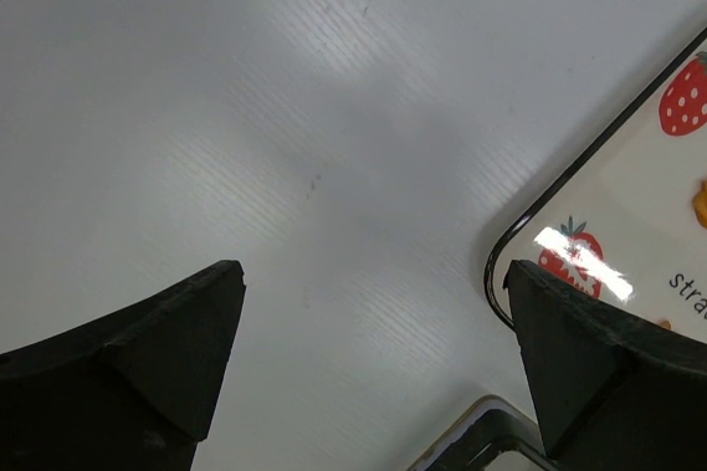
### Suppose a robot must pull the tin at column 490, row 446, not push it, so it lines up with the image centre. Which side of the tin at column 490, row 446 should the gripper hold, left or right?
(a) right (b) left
(b) left

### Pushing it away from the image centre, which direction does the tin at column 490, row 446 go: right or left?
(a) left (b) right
(b) right

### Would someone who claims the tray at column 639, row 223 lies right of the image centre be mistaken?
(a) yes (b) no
(b) no

